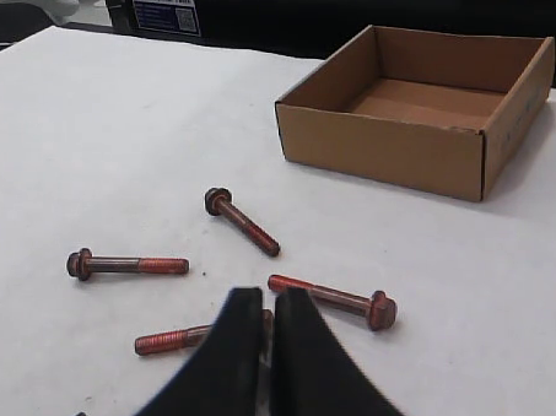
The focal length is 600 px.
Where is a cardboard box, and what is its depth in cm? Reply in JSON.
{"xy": [419, 109], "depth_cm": 47.9}
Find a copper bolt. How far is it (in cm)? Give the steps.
Pixel: (80, 265)
Endpoints: (66, 264), (188, 264)
Size in the image = 188 - 66 = 122 px
Actual size ≈ 7.5 cm
Depth = focal length × actual size / size in the image = 600 × 7.5 / 122 = 36.9 cm
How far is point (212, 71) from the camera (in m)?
0.62
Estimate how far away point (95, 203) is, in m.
0.45
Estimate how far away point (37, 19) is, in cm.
164.2
